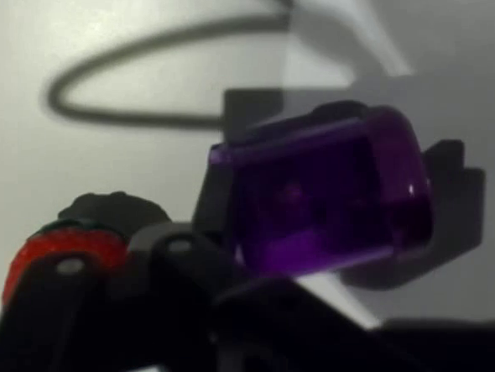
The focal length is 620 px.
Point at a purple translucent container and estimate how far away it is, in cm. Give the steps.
Pixel: (329, 187)
Edge pixels: (308, 121), (339, 267)
Size in pixels = sqrt((339 - 308)^2 + (267 - 121)^2) = 149 px
Actual size: about 4.1 cm
Depth = focal length * actual size / size in pixels = 620 * 4.1 / 149 = 17.1 cm
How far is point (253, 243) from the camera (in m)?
0.164
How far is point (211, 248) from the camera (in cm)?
11.4
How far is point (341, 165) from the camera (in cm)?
16.7
